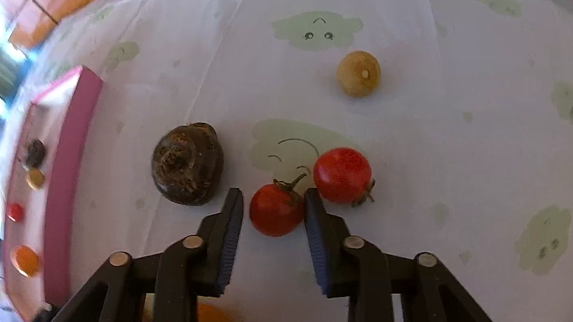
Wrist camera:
Q1. Quick one: is the small red tomato at 341,174 under 47 millimetres wide?
[a] No
[b] Yes
A1. [b]

Q2. Tell me how far into the scene the small red tomato at 341,174 sits, measured from the camera.
[a] 237 millimetres
[b] 515 millimetres
[c] 109 millimetres
[d] 50 millimetres
A2. [c]

Q3. the depth at the tan fruit at 359,70?
[a] 212 millimetres
[b] 77 millimetres
[c] 352 millimetres
[d] 127 millimetres
A3. [d]

